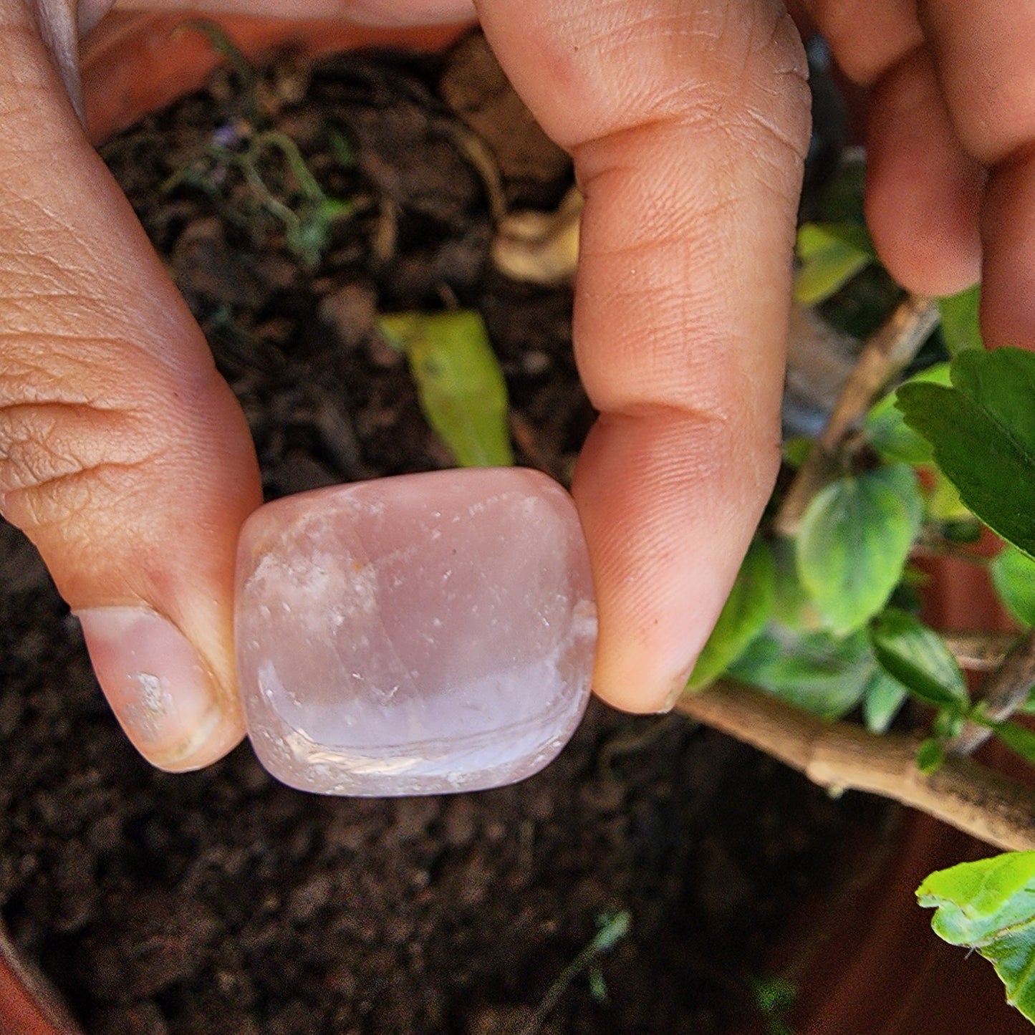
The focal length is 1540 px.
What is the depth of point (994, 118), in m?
0.125
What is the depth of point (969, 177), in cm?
13.8
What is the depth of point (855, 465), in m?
0.159
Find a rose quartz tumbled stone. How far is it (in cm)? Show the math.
Location: (413, 632)
Edge pixels: (239, 679), (590, 579)
Apparent span = √((590 − 239)² + (679 − 579)²) = 365 px
Actual span ≈ 3.0 cm
Distance from the camera = focal length × actual span ÷ apparent span = 1540 × 3.0 ÷ 365 = 12.7 cm
